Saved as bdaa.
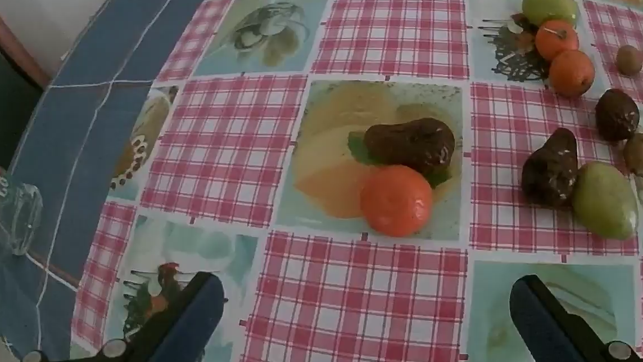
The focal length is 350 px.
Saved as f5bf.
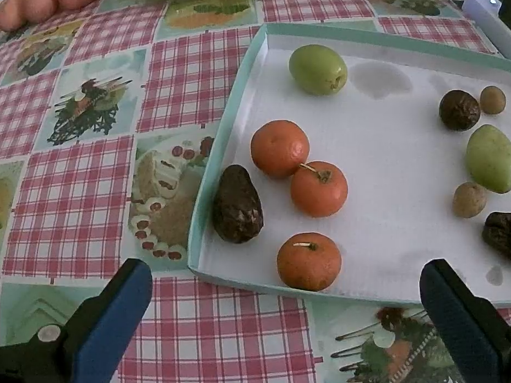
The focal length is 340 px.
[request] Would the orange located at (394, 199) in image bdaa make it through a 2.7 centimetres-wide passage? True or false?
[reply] false
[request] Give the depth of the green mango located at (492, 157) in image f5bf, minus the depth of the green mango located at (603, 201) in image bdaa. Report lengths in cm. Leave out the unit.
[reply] 4.8
